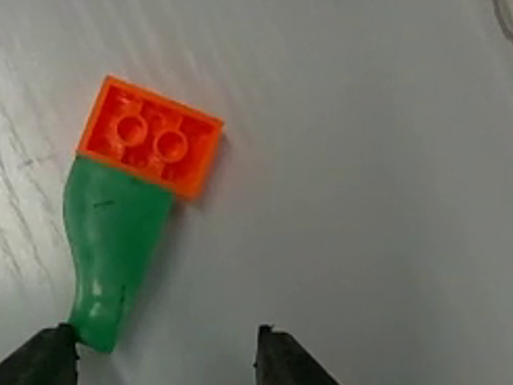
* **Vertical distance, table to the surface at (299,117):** 0.0 centimetres
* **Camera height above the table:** 16.3 centimetres
